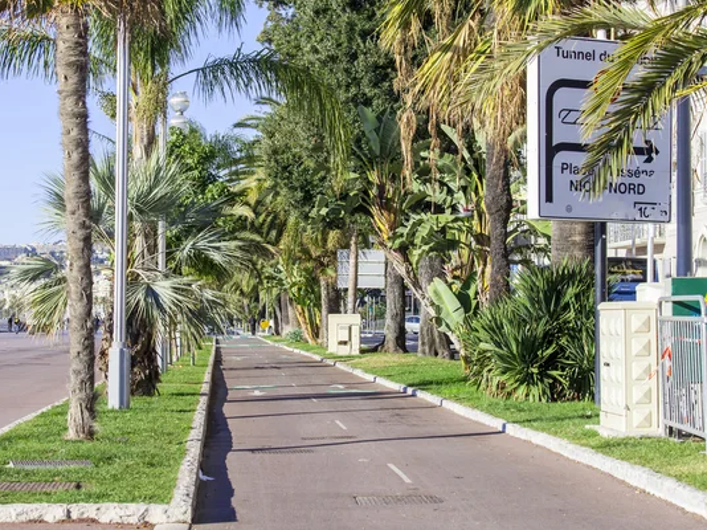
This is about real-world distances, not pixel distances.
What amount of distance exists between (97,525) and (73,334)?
18.0 ft

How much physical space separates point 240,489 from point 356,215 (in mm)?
24607

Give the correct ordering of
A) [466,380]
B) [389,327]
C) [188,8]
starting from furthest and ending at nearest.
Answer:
[389,327], [466,380], [188,8]

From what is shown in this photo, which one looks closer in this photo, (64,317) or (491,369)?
(64,317)

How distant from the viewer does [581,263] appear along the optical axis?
20.6m

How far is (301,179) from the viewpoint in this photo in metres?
35.7

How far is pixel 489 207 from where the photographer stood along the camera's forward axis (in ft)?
78.1

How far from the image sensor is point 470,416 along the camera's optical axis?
60.9ft

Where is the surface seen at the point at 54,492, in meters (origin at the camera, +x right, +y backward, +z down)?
(-2.54, -9.54, 1.93)

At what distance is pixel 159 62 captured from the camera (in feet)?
66.3

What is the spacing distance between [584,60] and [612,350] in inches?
174

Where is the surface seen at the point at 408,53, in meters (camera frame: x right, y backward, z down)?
(1.30, -26.66, -5.01)

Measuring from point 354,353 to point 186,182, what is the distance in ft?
74.7

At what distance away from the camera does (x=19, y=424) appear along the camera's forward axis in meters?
15.7

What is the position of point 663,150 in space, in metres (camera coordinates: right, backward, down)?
(4.56, -16.49, -1.68)

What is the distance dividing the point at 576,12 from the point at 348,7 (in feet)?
62.4

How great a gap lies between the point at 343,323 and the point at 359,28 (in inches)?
621

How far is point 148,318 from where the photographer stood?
19.3 meters

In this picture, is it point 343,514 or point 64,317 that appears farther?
point 64,317

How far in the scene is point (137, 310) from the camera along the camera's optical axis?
20.1 metres

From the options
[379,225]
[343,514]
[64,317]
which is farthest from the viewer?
[379,225]

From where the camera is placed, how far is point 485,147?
24409 mm

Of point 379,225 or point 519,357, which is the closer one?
point 519,357
